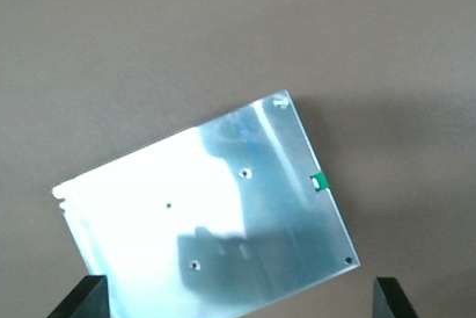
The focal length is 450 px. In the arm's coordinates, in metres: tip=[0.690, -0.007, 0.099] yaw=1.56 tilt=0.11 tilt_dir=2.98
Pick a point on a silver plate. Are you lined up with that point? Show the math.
Silver plate: pixel (207, 226)
Spot straight below the gripper: (247, 256)
Error right in the image ≈ -0.020 m
Error up in the image ≈ 0.016 m
Image right, in the arm's axes = (cos(yaw), sin(yaw)) = (cos(1.56), sin(1.56)) = (0.011, 1.000)
Image up, in the arm's axes = (-sin(yaw), cos(yaw)) = (-1.000, 0.011)
Move = error right × image right + error up × image up = -0.020 × (0.011, 1.000) + 0.016 × (-1.000, 0.011) = (-0.016, -0.020) m
Target = tip + move = (0.690, -0.007) + (-0.016, -0.020) = (0.674, -0.027) m
Distance to move = √((-0.016)² + (-0.020)²) = 0.026 m
Lined up (within 0.02 m)? 0.026 ≥ 0.02, so no
